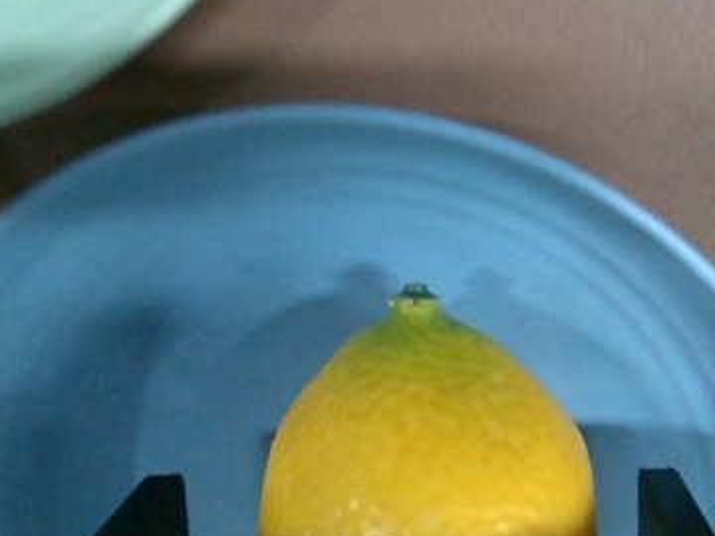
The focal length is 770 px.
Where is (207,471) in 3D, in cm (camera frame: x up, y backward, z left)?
(-4.5, -18.3, 3.3)

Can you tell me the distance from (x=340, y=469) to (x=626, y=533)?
0.253ft

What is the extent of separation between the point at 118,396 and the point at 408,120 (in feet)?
0.302

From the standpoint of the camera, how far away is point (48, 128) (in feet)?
0.578

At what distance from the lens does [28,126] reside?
0.581 feet

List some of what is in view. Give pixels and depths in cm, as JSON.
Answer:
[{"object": "blue plate", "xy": [66, 358], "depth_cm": 17.4}, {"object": "lemon", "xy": [424, 499], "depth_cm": 11.4}]

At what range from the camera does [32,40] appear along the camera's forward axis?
0.490ft

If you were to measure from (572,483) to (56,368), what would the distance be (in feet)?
0.367

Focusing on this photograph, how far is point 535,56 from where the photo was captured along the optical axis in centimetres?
14.8

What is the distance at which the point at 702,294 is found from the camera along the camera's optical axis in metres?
0.133

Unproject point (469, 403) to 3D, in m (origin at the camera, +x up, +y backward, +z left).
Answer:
(-0.021, -0.120, -0.018)

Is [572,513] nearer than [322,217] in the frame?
Yes

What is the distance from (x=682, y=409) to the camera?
0.148 m

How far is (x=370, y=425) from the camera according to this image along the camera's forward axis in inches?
4.78

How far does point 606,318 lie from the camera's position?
14.6 centimetres

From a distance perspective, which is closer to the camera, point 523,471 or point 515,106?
point 523,471

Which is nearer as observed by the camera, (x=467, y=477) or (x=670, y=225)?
(x=467, y=477)

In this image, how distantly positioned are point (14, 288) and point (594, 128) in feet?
0.394
